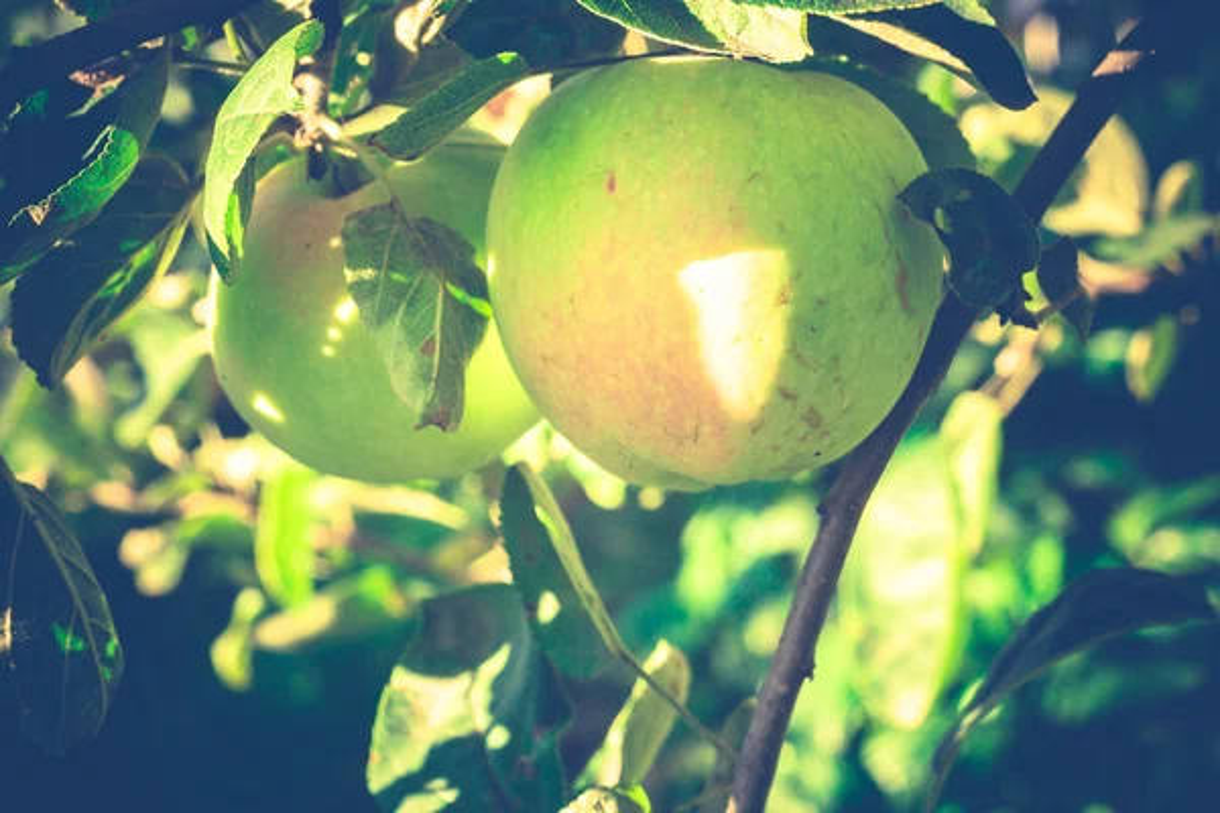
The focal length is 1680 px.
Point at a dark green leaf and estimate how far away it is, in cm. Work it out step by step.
Position in the image: (245, 139)
Opposite edges: (212, 261), (303, 23)
Size in the image = √((303 − 212)² + (261 − 23)²) = 255 px
Real size ≈ 4.3 cm
Depth = focal length × real size / size in the image = 1680 × 4.3 / 255 = 28.3 cm
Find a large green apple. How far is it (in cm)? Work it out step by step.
Position in the image: (712, 269)
Opposite edges: (489, 216), (932, 318)
Size in the image = √((932 − 489)² + (318 − 216)²) = 455 px
Real size ≈ 8.1 cm
Depth = focal length × real size / size in the image = 1680 × 8.1 / 455 = 29.9 cm
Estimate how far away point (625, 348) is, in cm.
30.1
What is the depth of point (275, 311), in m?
0.356
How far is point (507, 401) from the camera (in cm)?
37.1
